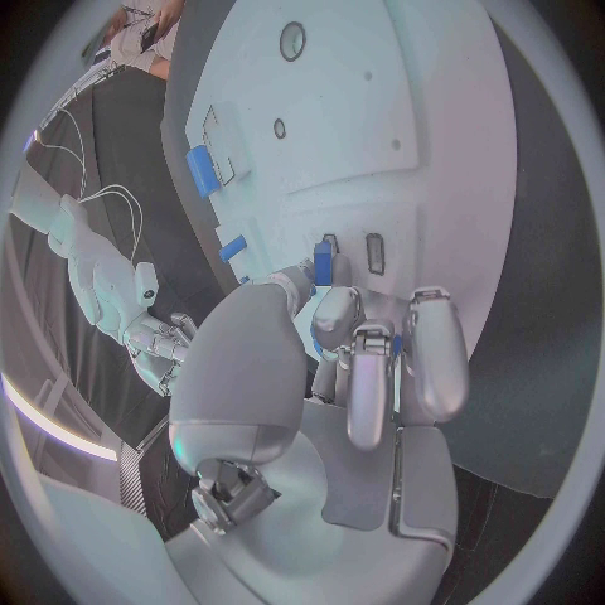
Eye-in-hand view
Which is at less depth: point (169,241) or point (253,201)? point (253,201)
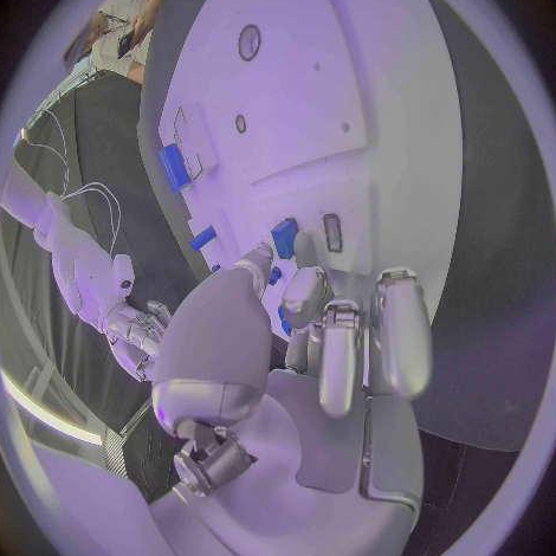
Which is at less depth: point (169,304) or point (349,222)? point (349,222)
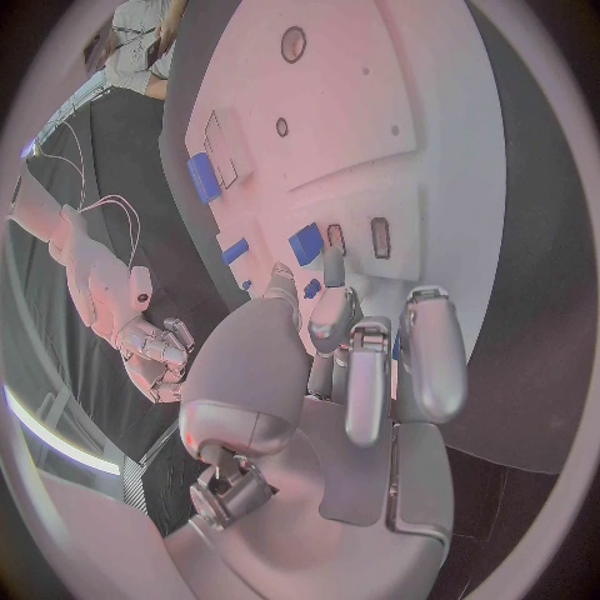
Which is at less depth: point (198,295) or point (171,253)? point (171,253)
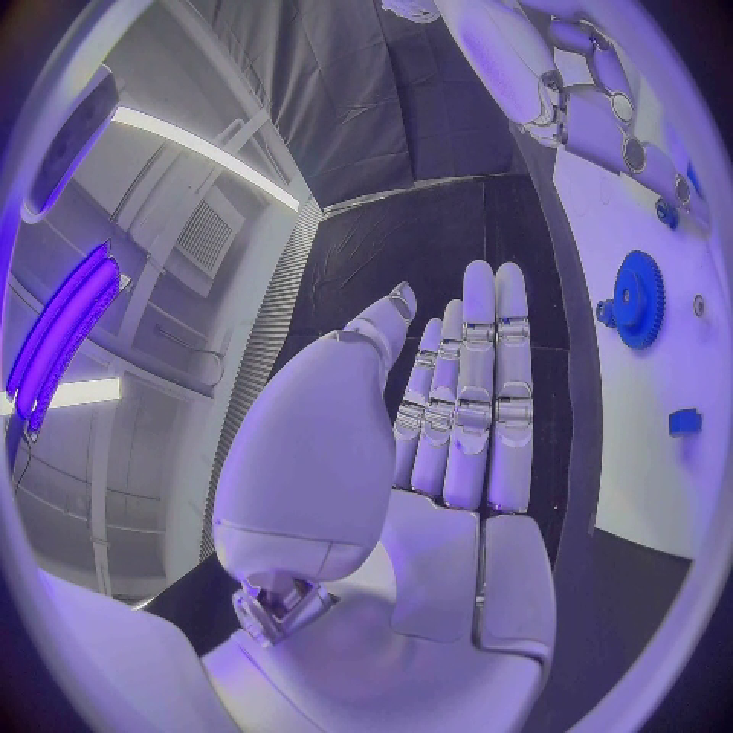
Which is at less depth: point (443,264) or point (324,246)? point (443,264)
